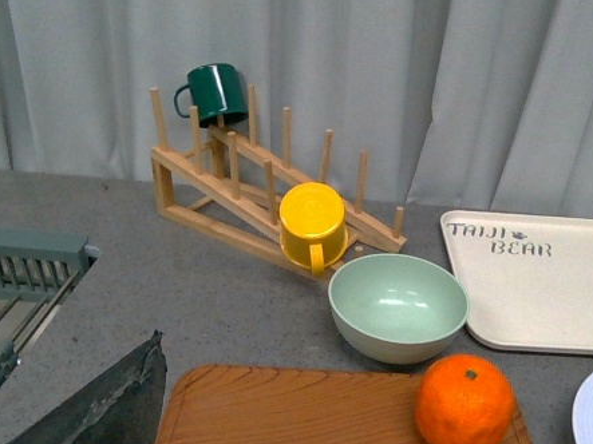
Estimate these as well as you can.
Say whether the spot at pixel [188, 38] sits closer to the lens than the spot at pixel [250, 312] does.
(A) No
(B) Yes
A
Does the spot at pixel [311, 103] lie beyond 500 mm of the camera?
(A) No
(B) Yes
B
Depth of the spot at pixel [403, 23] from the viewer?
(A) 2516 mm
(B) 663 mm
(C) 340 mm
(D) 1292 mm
B
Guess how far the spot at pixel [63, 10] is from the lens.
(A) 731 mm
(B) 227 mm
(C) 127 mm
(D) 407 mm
A
